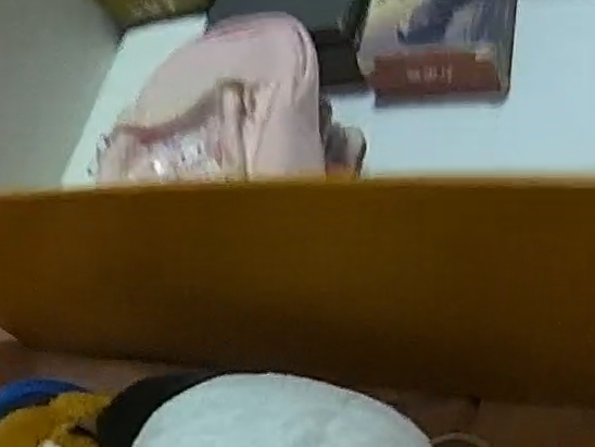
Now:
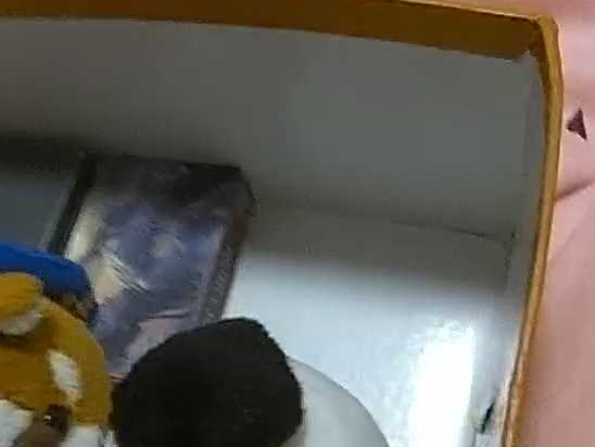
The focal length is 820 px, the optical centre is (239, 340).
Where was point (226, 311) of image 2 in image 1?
[516, 16]
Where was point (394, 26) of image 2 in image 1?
out of view
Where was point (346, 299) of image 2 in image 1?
out of view
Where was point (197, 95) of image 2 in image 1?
out of view
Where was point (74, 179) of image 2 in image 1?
out of view
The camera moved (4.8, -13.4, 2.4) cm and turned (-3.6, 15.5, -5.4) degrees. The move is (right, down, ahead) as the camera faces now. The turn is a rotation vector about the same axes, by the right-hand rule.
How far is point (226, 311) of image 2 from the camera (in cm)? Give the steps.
Same point in image 1: (516, 16)
Lens distortion: too large to triangulate
Estimated depth ~ 29.2 cm
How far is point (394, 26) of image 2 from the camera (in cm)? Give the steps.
Same point in image 1: out of view, so can't triangulate
Estimated depth ~ 20.0 cm
